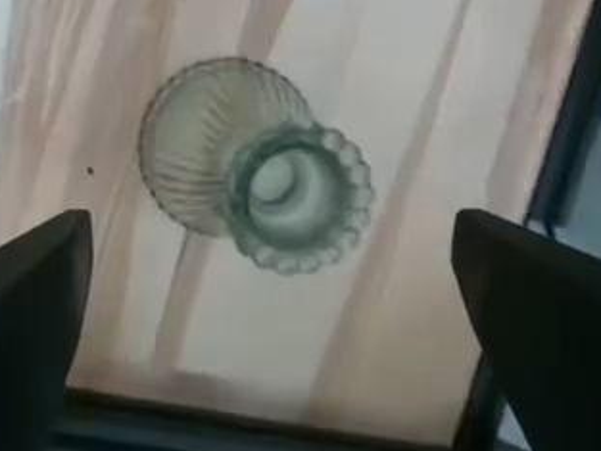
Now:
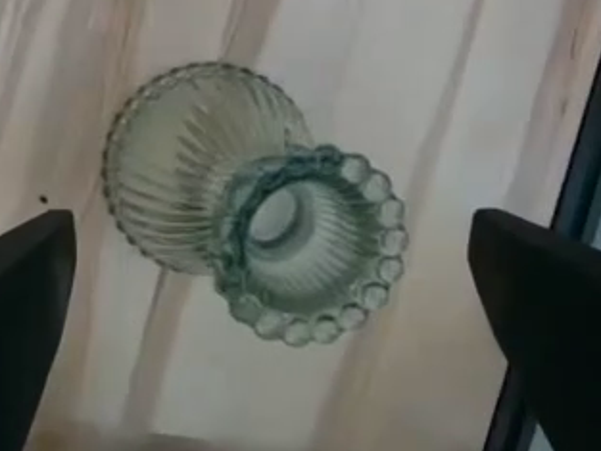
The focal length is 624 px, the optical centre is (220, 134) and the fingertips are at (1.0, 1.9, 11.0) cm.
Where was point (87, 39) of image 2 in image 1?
[127, 38]
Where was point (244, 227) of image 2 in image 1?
[247, 183]
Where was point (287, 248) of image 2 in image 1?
[284, 205]
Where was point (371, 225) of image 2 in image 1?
[346, 184]
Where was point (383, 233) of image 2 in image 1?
[354, 190]
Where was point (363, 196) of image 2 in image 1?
[340, 162]
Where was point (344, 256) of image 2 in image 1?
[325, 208]
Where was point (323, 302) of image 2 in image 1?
[308, 240]
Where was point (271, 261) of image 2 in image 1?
[271, 213]
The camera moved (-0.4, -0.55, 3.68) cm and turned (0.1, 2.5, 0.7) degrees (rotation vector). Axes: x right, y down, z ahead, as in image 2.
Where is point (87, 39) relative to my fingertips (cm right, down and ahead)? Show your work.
Match in image 1: (127, 38)
Lens distortion: small
Without the rotation = (127, 38) rotated by (-0.1, -2.5, -0.7) degrees = (98, 40)
Parallax in x = 98 - 87 = 11 px
Pixels from centre = 98 - 220 = -122 px
Depth = (focal length * move right - pixels from centre * move ahead) / parallax = (624 * (-0.4) - (-122) * 3.68) / 11 = (-249.6 - (-448.96)) / 11 = 199.36 / 11 = 18.1 cm
Right of the camera = (x - centre x) * depth / focal length = (87 - 220) * 18.1 / 624 = -3.9 cm
Down from the camera = (y - centre y) * depth / focal length = (39 - 134) * 18.1 / 624 = -2.8 cm
From the fingertips = (right, down, depth) - fingertips = (-3.9, -2.8, 18.1) - (1.0, 1.9, 11.0) = (-4.9, -4.7, 7.1) cm
Would the fingertips close on that exact spot? no
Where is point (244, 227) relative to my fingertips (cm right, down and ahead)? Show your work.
Match in image 1: (247, 183)
Lens distortion: small
Without the rotation = (247, 183) rotated by (-0.1, -2.5, -0.7) degrees = (220, 184)
Parallax in y = 184 - 227 = -43 px
Pixels from centre = 184 - 134 = 50 px
Depth = (focal length * move down - pixels from centre * move ahead) / parallax = (624 * (-0.55) - 50 * 3.68) / (-43) = (-343.2 - 184) / (-43) = -527.2 / (-43) = 12.3 cm
Right of the camera = (x - centre x) * depth / focal length = (244 - 220) * 12.3 / 624 = 0.5 cm
Down from the camera = (y - centre y) * depth / focal length = (227 - 134) * 12.3 / 624 = 1.8 cm
From the fingertips = (right, down, depth) - fingertips = (0.5, 1.8, 12.3) - (1.0, 1.9, 11.0) = (-0.5, -0.1, 1.3) cm
Would the fingertips close on that exact spot? maybe
